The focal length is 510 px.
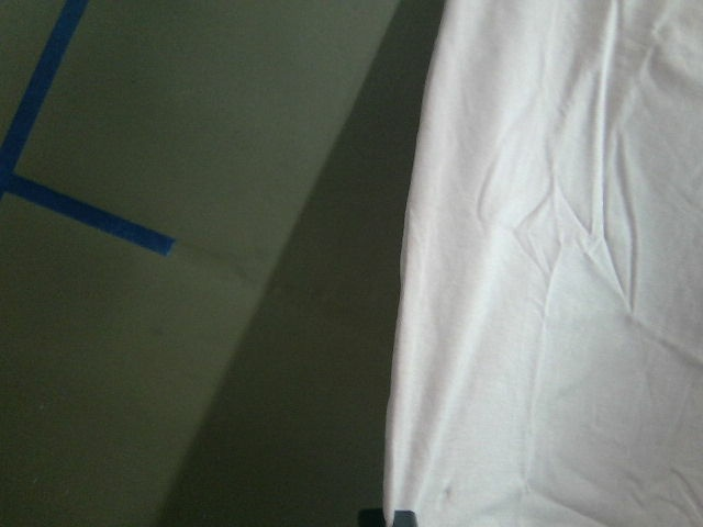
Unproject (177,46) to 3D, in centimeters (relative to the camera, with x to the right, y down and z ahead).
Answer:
(-9.1, -11.5, 26.6)

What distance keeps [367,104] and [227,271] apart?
0.116 m

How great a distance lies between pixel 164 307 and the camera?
269 mm

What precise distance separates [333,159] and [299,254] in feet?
0.176

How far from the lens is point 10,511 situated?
265 millimetres

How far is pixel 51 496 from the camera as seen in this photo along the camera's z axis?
0.267 metres

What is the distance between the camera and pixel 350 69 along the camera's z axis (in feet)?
0.893

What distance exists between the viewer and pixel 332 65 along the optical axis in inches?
10.68

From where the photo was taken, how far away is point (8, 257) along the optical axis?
0.860 feet

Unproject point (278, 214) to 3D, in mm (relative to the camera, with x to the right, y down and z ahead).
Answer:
(-39, -28, 272)

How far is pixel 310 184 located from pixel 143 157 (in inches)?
3.45

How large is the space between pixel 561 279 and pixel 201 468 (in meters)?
0.214

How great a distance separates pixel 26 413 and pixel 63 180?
4.82 inches

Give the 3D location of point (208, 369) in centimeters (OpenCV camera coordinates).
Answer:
(-7.6, 5.5, 27.1)

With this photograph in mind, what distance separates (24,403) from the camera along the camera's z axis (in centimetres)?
26.4

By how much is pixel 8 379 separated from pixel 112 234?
9.2 centimetres

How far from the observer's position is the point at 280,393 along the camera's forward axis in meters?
0.274

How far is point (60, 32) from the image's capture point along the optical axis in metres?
0.261
